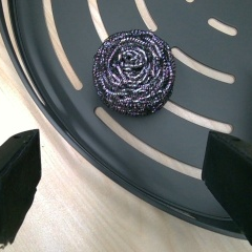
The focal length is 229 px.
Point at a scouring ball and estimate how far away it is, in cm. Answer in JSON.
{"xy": [134, 71], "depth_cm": 15.0}
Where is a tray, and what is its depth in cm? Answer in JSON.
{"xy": [214, 43], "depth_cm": 18.7}
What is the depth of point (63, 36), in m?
0.198
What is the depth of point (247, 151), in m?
0.076
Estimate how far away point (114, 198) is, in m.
0.180
